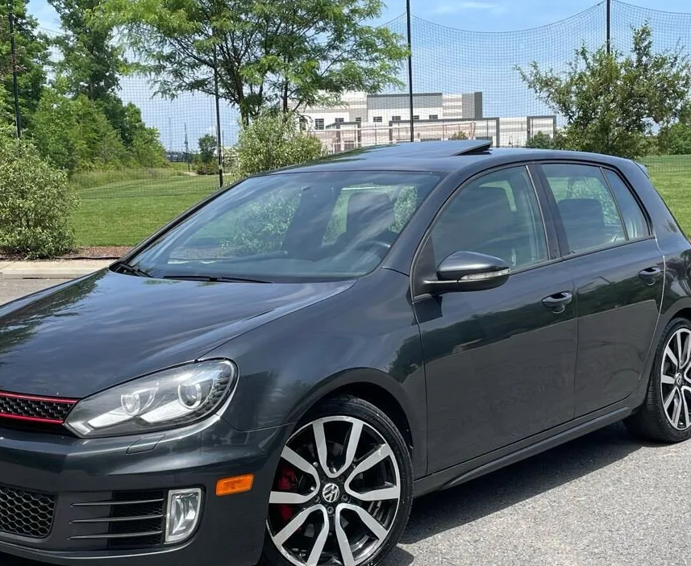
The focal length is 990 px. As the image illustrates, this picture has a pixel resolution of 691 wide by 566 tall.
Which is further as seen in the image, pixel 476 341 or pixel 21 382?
pixel 476 341

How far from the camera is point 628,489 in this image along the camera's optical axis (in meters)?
4.75

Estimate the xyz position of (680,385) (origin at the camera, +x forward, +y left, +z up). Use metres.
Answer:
(5.48, -1.81, -0.56)

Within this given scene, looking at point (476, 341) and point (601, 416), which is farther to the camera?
point (601, 416)

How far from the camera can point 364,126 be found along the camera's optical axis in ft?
156

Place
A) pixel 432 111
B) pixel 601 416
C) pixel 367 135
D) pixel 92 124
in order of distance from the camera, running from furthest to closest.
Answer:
pixel 92 124
pixel 367 135
pixel 432 111
pixel 601 416

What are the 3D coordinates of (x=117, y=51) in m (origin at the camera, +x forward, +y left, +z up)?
(28.38, 6.60, 6.71)

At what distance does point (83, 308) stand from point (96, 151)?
43304 millimetres

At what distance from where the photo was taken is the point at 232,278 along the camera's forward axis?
4.13 m

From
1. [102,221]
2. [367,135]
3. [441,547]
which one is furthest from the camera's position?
[367,135]

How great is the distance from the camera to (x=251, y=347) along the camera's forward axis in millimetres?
3358

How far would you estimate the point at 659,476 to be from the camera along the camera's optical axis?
4.97 metres

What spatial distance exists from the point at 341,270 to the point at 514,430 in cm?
106

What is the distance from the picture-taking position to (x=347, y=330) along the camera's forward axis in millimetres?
3628

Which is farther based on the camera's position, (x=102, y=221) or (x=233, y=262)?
(x=102, y=221)

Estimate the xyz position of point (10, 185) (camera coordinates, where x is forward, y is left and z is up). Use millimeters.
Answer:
(16229, 5561, 1629)

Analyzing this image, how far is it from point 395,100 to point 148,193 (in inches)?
357

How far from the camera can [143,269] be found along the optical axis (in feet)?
15.1

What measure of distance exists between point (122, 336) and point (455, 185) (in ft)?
5.53

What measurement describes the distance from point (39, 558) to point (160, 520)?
0.44 meters

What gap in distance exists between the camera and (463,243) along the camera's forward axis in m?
4.33

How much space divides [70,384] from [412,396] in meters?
1.29

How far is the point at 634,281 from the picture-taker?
16.6ft
